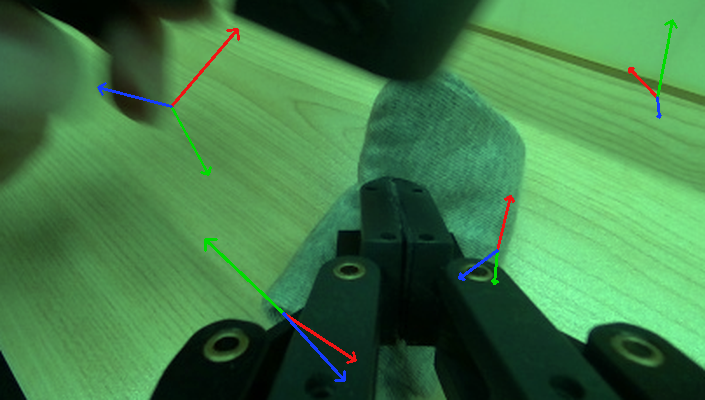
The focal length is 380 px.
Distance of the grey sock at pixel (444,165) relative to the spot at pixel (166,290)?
Around 4.0 inches.
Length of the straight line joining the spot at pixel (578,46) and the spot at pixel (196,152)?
About 6.6 inches, straight-line.
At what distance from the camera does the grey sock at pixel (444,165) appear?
The camera is 3.7 inches from the grey sock at pixel (444,165).
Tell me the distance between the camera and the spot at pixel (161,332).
Looks like 4.7 inches.
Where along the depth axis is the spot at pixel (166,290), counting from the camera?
Close to 5.1 inches.
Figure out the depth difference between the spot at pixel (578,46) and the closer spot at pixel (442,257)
Around 3.1 inches deeper.
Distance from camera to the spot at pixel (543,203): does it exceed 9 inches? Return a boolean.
False
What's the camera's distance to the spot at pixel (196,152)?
Its depth is about 6.5 inches.
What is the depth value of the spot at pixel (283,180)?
Its depth is about 5.9 inches.
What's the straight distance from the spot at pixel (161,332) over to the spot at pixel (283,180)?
It comes to 2.6 inches.
